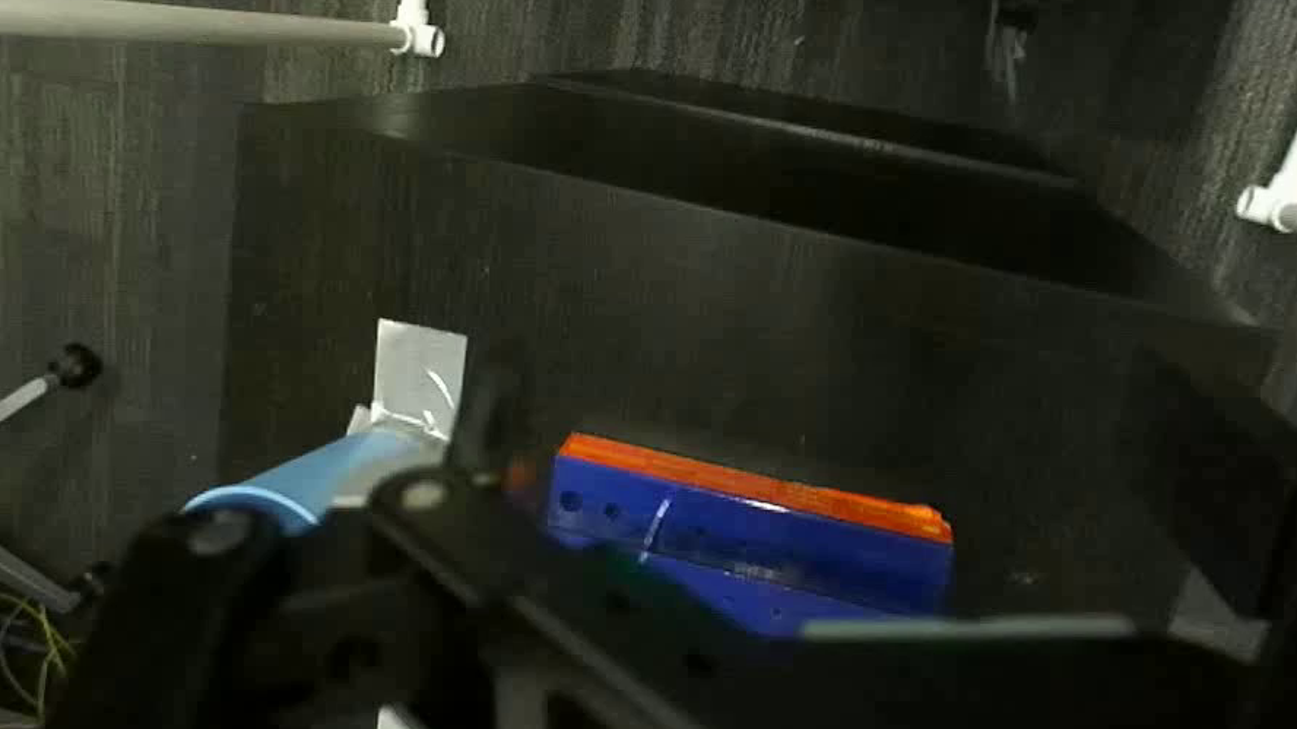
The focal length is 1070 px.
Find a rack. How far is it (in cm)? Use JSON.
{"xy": [739, 545], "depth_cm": 49.9}
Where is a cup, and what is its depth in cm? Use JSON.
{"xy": [311, 474], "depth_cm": 46.6}
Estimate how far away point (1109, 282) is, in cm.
49.4
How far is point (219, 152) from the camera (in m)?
1.574
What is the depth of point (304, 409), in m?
0.567
